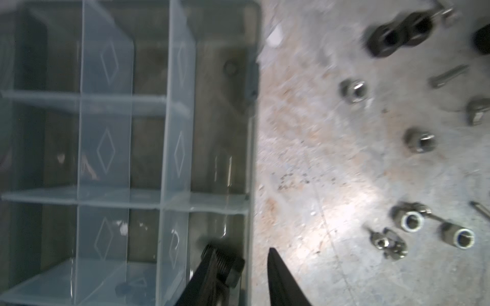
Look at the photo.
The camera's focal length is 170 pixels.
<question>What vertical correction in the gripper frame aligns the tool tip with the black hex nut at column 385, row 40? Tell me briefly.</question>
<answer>Move the gripper 10 cm up.</answer>
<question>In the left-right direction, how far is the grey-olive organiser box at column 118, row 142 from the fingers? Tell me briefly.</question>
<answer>It's 12 cm left.</answer>
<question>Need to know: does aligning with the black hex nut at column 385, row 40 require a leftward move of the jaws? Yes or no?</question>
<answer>No</answer>
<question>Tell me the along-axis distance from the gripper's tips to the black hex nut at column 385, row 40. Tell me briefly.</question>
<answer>12 cm more.</answer>
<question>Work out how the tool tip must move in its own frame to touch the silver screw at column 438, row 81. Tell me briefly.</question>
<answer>Looks like 19 cm right, 7 cm up and 11 cm forward.</answer>
